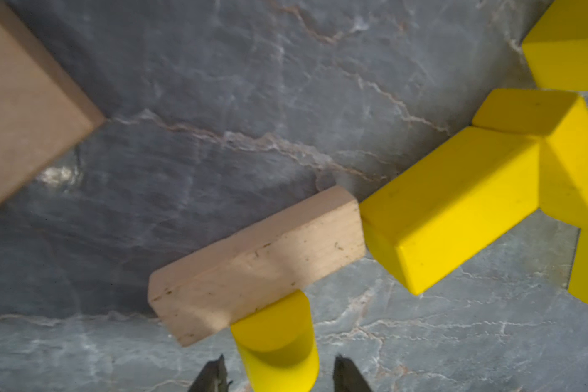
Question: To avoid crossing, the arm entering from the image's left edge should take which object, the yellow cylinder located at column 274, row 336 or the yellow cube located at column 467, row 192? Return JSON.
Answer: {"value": "the yellow cylinder"}

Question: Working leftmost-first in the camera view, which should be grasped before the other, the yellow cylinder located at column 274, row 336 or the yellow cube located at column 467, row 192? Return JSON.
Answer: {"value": "the yellow cylinder"}

